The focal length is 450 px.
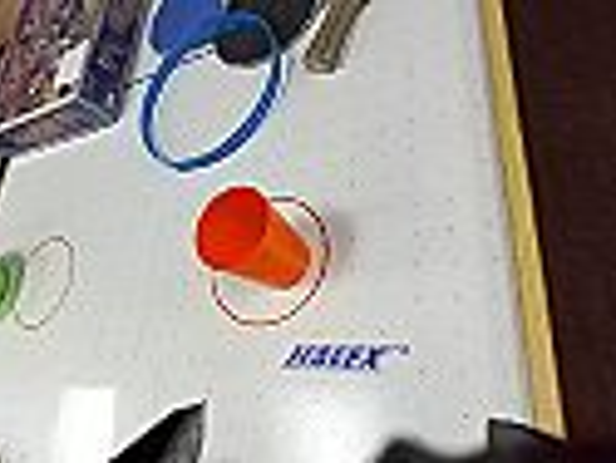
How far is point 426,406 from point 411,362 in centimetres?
3.0

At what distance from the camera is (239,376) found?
37.5 centimetres

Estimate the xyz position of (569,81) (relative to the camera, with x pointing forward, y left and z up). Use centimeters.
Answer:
(112.1, -62.6, 36.3)

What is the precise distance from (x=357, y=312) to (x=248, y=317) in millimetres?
102

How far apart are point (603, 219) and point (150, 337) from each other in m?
0.953

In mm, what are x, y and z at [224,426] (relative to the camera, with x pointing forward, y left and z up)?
(364, 70, -162)

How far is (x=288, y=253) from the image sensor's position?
0.347 meters

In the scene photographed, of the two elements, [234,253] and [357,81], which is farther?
[357,81]

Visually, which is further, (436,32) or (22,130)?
(22,130)

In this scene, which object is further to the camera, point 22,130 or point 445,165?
point 22,130

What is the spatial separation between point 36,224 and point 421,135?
0.547 meters

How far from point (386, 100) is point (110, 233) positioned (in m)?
0.357

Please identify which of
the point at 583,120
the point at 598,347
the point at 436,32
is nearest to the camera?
the point at 436,32

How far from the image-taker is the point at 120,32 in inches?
25.00

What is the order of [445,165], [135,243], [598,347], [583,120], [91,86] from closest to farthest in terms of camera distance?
[445,165] → [135,243] → [91,86] → [598,347] → [583,120]

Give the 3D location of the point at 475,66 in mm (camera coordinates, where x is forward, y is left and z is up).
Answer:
(376, -136, 136)

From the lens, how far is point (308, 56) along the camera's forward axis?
17.46 inches

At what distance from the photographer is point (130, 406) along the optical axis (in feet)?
1.373

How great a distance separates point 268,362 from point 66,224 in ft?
1.261

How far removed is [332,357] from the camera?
34.1cm

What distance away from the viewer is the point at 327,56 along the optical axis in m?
0.436

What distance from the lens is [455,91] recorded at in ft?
1.233

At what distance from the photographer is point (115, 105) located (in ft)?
1.997
